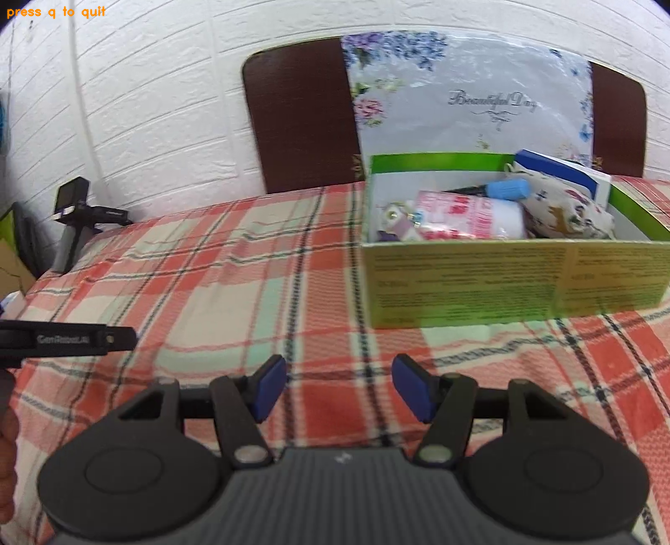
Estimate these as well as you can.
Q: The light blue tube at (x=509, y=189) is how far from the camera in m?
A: 0.245 m
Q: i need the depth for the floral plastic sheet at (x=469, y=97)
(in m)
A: 0.407 m
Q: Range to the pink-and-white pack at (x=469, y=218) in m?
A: 0.229 m
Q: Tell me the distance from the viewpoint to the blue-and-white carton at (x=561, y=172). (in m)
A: 0.252 m
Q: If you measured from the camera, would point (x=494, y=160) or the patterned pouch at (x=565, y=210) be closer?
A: the patterned pouch at (x=565, y=210)
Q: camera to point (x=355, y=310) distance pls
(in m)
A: 0.230 m
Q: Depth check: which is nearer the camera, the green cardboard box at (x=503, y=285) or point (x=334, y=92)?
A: the green cardboard box at (x=503, y=285)
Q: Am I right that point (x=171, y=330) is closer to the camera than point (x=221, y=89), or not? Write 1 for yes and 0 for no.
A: 1
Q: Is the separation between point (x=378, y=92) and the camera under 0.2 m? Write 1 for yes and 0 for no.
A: 0
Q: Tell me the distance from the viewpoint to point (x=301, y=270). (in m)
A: 0.285 m
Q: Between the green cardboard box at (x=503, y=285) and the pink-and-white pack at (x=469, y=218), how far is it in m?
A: 0.073 m
